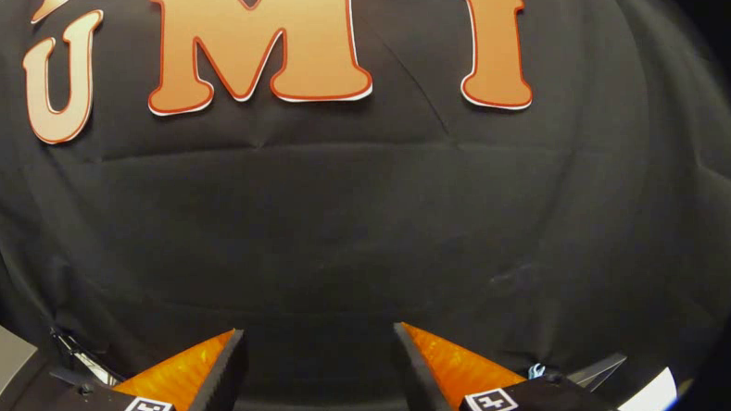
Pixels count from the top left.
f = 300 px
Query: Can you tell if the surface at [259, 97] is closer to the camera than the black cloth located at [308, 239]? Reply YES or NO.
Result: YES
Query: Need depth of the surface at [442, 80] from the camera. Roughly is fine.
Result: 44 centimeters
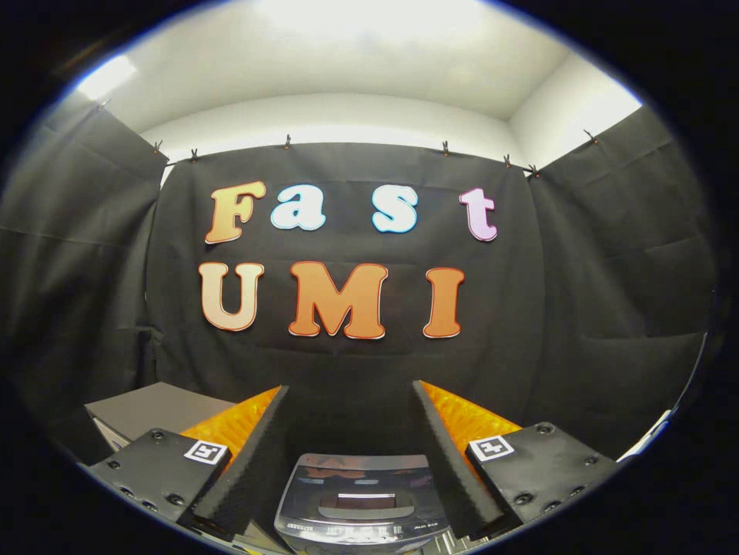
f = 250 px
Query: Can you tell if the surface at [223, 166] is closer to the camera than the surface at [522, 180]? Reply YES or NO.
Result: YES
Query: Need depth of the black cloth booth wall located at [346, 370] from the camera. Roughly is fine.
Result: 90 centimeters
